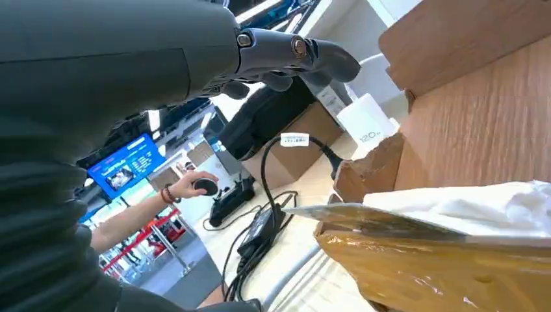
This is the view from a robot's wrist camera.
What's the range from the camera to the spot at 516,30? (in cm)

20.1

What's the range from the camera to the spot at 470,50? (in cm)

23.0

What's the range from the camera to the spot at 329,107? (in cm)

79.0

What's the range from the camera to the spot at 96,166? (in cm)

526.5

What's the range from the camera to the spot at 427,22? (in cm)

23.9

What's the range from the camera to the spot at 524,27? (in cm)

19.7

